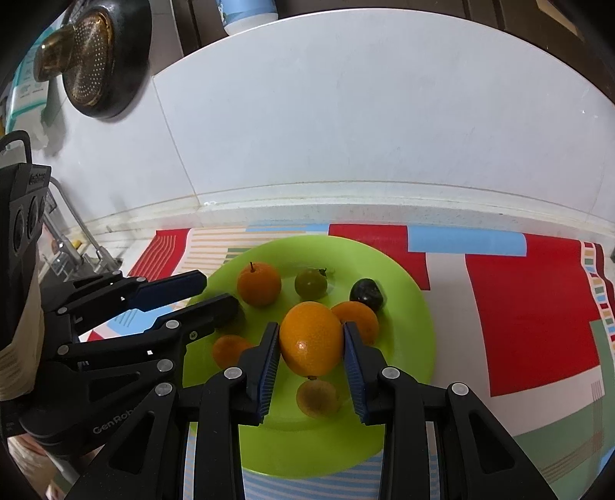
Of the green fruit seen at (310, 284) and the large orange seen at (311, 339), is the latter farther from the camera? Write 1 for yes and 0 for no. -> 0
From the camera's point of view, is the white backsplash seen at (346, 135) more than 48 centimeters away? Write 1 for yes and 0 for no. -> 0
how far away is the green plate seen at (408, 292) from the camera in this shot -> approx. 17.9 centimeters
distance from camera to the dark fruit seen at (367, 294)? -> approx. 17.3 centimeters
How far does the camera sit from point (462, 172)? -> approx. 19.5 centimeters
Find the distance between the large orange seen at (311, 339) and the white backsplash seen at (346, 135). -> approx. 19.1 centimeters
